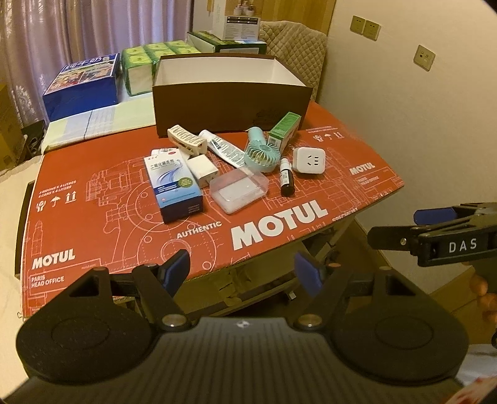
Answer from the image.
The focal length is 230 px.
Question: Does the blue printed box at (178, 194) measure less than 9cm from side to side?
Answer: yes

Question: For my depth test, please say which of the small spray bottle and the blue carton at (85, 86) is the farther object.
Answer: blue carton

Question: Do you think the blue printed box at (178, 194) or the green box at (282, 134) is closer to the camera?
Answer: blue printed box

